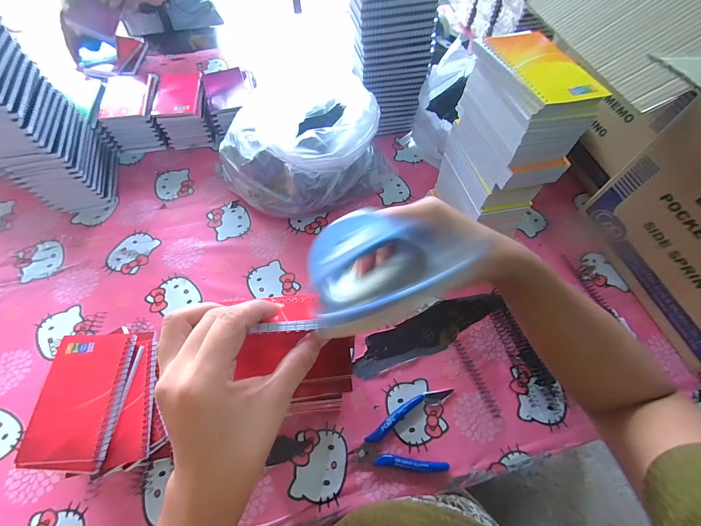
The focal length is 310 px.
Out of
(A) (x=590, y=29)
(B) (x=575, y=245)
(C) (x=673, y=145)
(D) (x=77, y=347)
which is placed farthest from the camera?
(B) (x=575, y=245)

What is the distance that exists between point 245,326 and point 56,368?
1.104 feet

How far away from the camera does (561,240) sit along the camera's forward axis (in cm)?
55.5

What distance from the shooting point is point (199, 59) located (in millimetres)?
825

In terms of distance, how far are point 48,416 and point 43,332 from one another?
8.05 inches

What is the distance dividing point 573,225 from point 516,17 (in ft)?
1.90

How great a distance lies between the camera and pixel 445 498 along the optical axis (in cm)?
36.4

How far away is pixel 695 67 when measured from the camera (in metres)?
0.37

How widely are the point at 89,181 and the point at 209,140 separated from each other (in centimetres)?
23.2

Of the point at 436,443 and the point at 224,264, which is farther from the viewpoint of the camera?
the point at 224,264

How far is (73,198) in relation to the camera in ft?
1.80

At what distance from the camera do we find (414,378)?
44.5 cm

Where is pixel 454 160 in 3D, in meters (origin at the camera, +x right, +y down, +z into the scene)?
(0.160, -0.158, 0.468)

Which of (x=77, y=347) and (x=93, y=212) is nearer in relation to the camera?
(x=77, y=347)

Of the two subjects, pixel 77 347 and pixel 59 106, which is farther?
pixel 59 106

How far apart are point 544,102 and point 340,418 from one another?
43.6cm

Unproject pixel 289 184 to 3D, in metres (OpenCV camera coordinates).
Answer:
(-0.097, -0.126, 0.486)

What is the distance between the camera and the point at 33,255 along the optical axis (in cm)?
53.2

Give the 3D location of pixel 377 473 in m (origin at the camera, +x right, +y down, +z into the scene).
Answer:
(0.034, 0.267, 0.387)

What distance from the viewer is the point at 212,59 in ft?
2.70

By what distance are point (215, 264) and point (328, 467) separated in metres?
0.36

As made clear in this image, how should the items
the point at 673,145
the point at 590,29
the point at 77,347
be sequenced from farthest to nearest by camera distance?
the point at 590,29, the point at 673,145, the point at 77,347

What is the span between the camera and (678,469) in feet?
0.63
